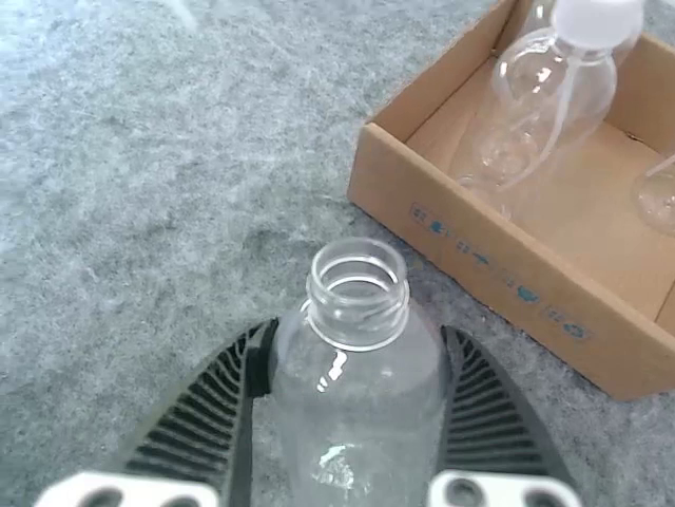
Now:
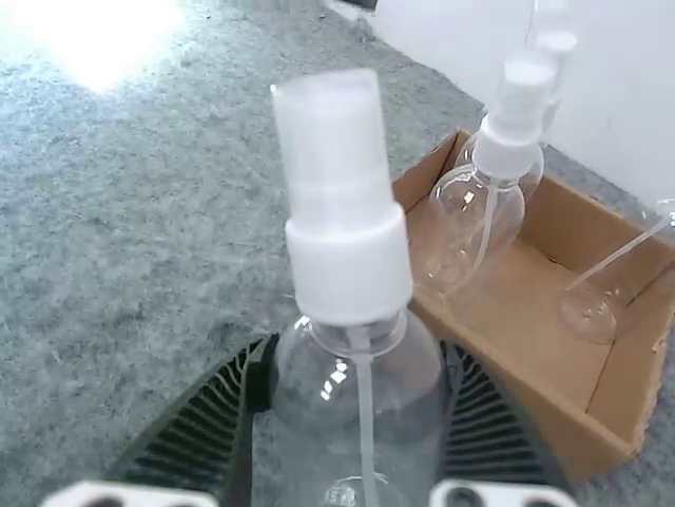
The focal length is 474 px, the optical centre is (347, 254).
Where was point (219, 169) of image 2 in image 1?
[239, 47]
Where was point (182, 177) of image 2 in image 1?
[199, 61]
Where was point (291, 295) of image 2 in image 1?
[329, 195]
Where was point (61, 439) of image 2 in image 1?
[109, 357]
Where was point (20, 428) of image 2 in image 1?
[68, 347]
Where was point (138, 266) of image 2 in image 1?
[163, 171]
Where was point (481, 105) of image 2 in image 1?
out of view
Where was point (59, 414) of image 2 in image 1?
[103, 332]
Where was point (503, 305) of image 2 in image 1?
[569, 195]
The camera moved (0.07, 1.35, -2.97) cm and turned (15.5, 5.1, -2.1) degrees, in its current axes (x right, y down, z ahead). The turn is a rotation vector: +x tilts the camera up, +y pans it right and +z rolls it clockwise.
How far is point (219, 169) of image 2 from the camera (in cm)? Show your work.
Same point in image 1: (239, 47)
Lens distortion: small
Without the rotation = (239, 47) rotated by (-15.5, -5.1, 2.1) degrees = (209, 179)
Disparity in x = 209 - 219 = -10 px
Pixels from centre = 209 - 347 = -138 px
Depth = (focal length * move right - pixels from centre * move ahead) / disparity = (474 * 0.07 - (-138) * (-2.97)) / (-10) = (33.18 - 409.86) / (-10) = -376.68 / (-10) = 37.7 cm
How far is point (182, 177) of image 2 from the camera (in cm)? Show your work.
Same point in image 1: (199, 61)
Lens distortion: small
Without the rotation = (199, 61) rotated by (-15.5, -5.1, 2.1) degrees = (168, 190)
Disparity in x = 168 - 182 = -14 px
Pixels from centre = 168 - 347 = -179 px
Depth = (focal length * move right - pixels from centre * move ahead) / disparity = (474 * 0.07 - (-179) * (-2.97)) / (-14) = (33.18 - 531.63) / (-14) = -498.45 / (-14) = 35.6 cm
